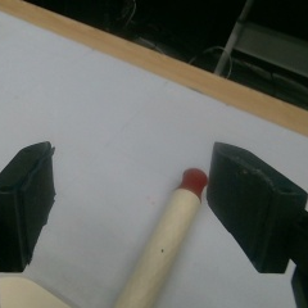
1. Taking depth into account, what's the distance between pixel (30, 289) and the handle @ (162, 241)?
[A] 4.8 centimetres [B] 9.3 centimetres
B
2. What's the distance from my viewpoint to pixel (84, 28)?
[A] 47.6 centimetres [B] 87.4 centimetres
A
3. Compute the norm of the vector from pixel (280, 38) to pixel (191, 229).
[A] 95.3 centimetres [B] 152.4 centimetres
B
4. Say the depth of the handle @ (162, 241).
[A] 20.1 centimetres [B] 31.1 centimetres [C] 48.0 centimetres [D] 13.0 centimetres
A
